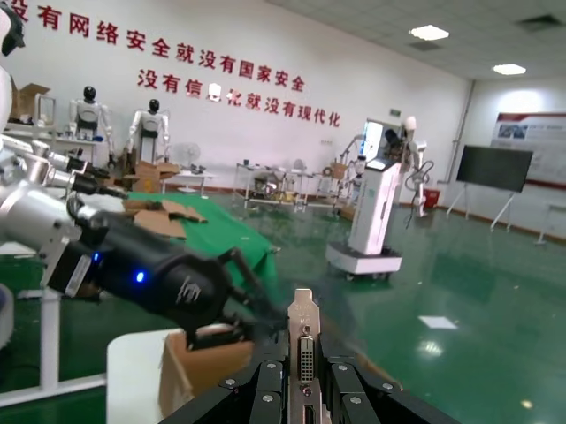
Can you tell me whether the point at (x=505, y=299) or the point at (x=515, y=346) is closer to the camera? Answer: the point at (x=515, y=346)
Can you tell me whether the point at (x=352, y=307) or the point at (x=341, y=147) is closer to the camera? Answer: the point at (x=352, y=307)
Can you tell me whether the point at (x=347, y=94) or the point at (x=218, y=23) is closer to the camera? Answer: the point at (x=218, y=23)
